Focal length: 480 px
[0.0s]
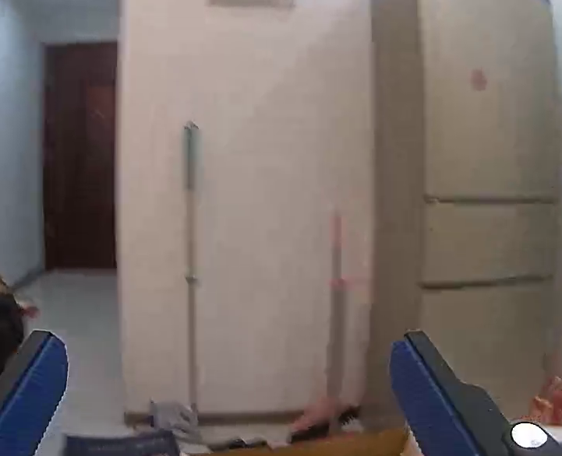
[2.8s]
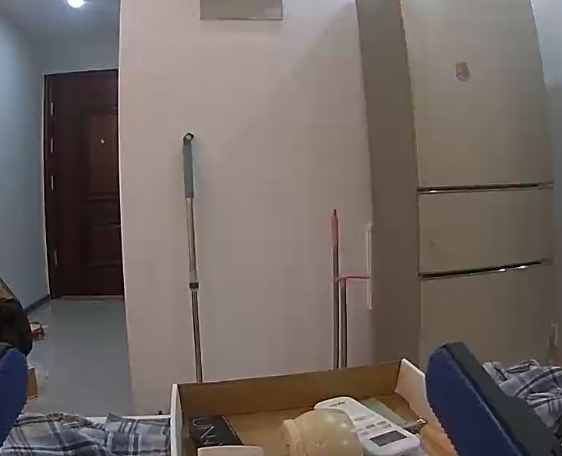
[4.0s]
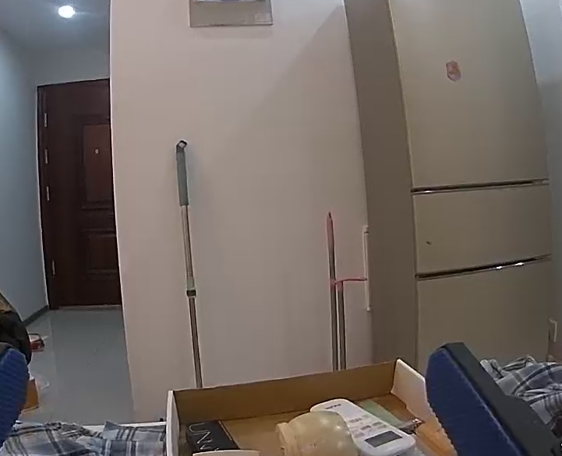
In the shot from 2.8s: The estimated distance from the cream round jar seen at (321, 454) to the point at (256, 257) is 1.47 meters.
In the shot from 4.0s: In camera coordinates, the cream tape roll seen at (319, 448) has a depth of 0.29 meters.
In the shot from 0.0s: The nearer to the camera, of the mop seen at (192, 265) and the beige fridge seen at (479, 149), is the beige fridge.
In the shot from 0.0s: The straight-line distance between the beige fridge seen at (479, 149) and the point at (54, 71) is 3.87 meters.
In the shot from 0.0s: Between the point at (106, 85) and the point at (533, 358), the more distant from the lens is the point at (106, 85).
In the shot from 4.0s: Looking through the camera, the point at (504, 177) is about 1.37 meters away.
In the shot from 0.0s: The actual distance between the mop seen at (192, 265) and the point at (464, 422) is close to 1.63 meters.
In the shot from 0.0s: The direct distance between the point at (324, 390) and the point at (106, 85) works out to 3.32 meters.
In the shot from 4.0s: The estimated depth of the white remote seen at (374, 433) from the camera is 0.35 meters.
